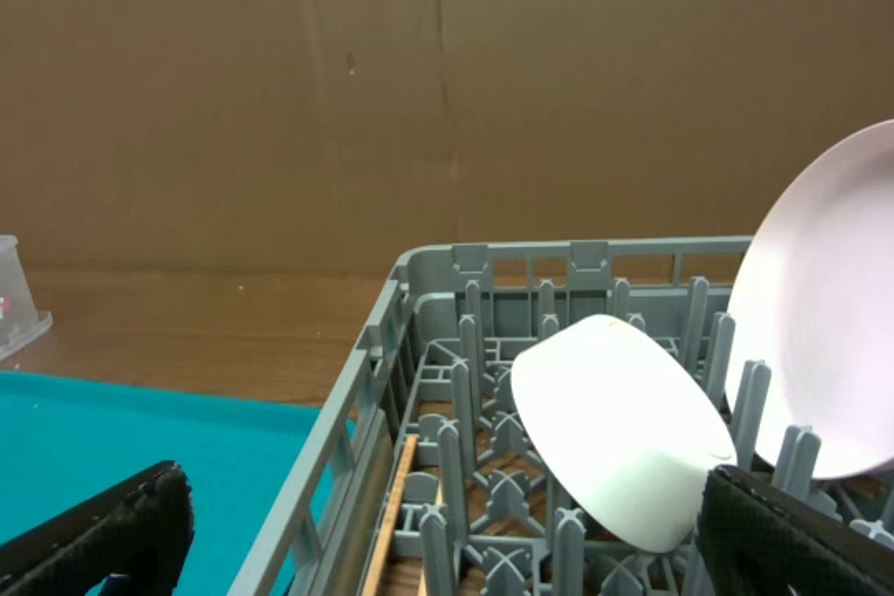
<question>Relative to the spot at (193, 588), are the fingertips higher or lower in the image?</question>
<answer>In the image, the fingertips appear higher than the spot at (193, 588).</answer>
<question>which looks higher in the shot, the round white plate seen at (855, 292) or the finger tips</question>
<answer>The round white plate seen at (855, 292) is higher in the shot.</answer>
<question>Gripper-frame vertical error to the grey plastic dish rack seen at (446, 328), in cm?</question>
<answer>In gripper coordinates, the vertical correction needed to align with the grey plastic dish rack seen at (446, 328) is 14.5 cm down.</answer>
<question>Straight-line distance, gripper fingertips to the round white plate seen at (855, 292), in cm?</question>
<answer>Something like 28.7 cm.</answer>
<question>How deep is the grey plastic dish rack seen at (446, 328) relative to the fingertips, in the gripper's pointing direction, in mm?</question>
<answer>The grey plastic dish rack seen at (446, 328): 335 mm.</answer>
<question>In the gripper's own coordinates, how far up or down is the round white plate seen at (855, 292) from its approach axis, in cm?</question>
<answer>The up/down move of the end effector in its own frame that lines it up with the round white plate seen at (855, 292) is 4.3 cm down.</answer>
